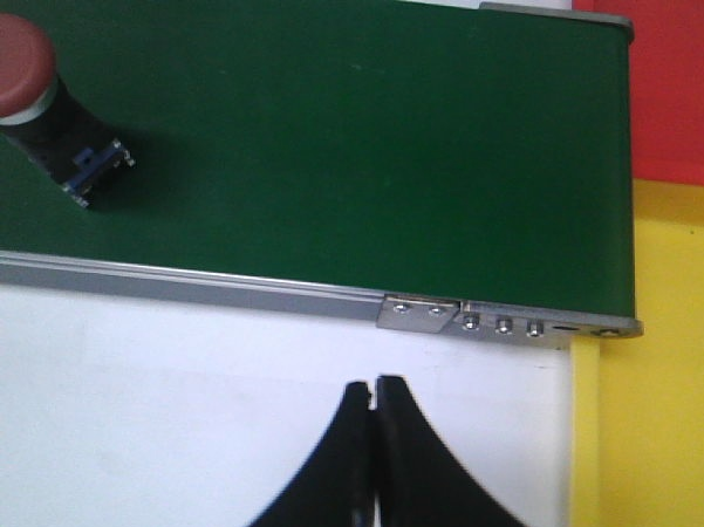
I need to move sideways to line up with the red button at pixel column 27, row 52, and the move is 10.9 centimeters to the left.
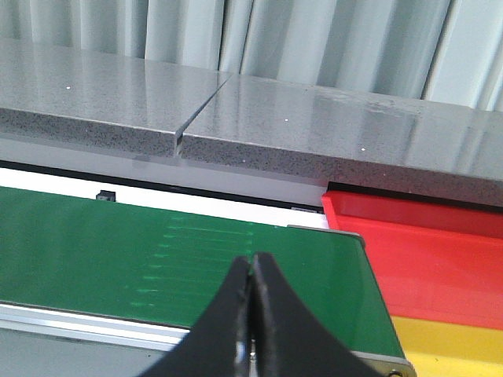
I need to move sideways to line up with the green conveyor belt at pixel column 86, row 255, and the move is 13.3 centimeters to the left.
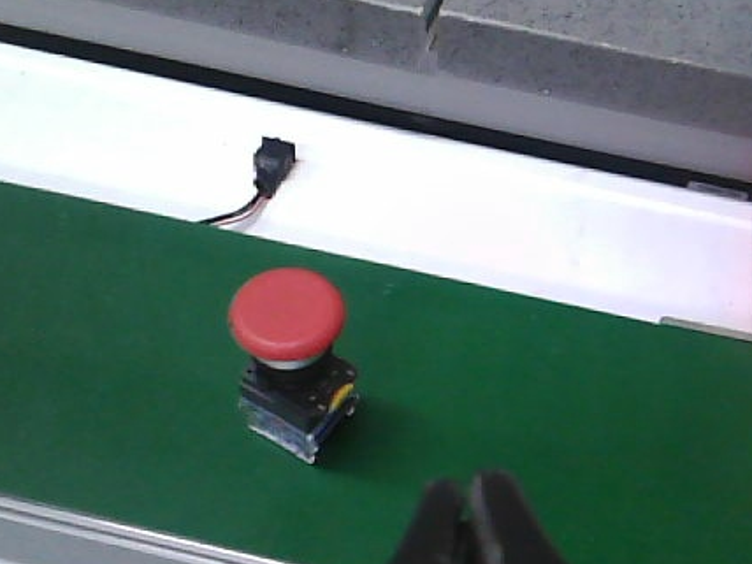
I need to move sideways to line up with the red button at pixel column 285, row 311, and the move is 6.4 centimeters to the left.
